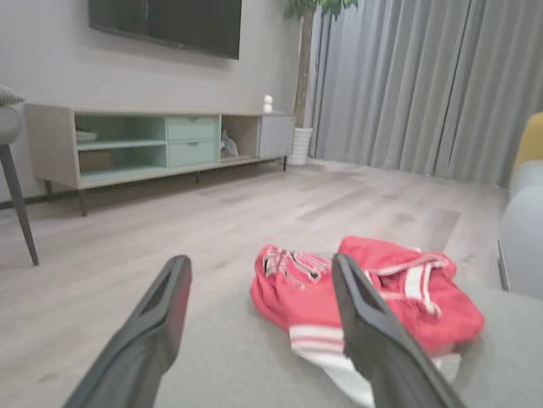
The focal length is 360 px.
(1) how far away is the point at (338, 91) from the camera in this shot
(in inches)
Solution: 155.1in.
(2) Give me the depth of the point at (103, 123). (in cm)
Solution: 201.0cm, roughly.
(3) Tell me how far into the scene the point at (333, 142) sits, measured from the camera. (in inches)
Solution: 159.4in from the camera.
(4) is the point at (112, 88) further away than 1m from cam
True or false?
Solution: True.
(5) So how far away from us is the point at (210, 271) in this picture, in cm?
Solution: The point at (210, 271) sits about 125.7cm away.
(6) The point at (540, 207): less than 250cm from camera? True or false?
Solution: True.
